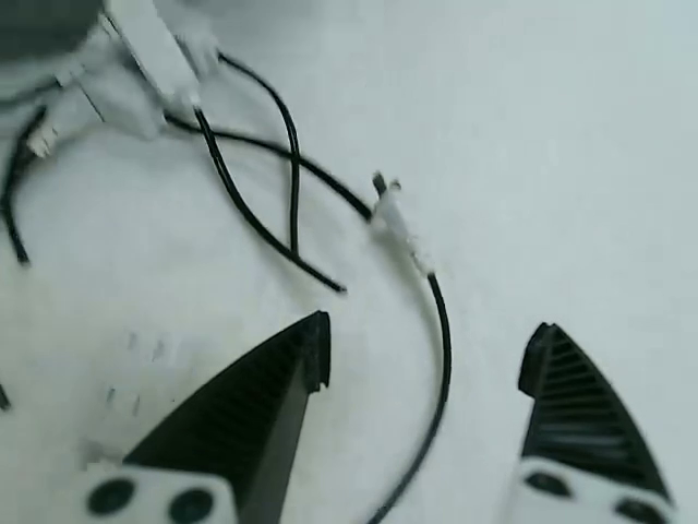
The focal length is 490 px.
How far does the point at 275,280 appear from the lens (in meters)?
0.23

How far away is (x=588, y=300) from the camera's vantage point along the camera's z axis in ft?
0.71

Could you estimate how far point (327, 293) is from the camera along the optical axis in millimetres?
226

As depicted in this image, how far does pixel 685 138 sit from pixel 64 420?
1.048ft

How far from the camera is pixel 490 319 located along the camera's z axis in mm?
216

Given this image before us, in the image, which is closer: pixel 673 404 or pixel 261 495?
pixel 261 495

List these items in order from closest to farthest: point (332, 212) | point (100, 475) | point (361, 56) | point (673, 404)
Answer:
point (100, 475) → point (673, 404) → point (332, 212) → point (361, 56)

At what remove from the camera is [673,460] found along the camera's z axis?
188 mm

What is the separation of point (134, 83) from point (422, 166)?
0.15 meters

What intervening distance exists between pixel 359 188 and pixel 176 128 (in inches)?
4.28

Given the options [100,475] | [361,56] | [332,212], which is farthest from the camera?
[361,56]

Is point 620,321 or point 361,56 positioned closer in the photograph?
point 620,321

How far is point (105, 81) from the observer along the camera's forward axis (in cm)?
25.2

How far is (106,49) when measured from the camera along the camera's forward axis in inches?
10.00

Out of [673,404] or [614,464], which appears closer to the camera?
[614,464]

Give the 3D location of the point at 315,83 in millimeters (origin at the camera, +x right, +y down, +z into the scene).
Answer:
(-16, -98, 281)

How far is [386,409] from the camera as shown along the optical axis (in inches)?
7.98

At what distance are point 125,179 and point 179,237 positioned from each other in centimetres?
4.9

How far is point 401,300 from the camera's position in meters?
0.22

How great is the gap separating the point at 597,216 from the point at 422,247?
89 millimetres

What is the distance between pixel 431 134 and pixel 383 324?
107 millimetres

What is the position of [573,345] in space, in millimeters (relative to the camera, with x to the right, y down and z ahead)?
(53, 21, 115)

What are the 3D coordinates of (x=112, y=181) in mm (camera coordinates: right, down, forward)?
(-121, -39, 261)
